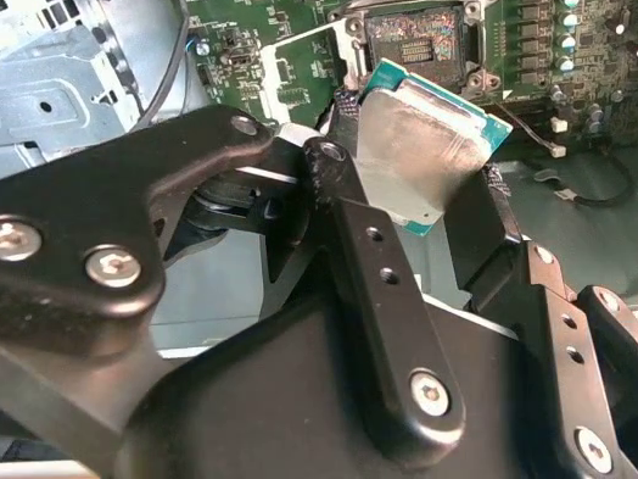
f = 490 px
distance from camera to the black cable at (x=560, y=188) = 32.3 cm.
